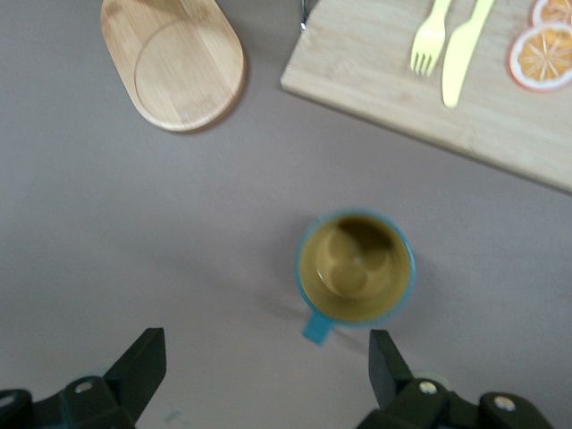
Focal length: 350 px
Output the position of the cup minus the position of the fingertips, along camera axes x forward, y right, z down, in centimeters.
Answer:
(11.9, 6.4, -2.9)
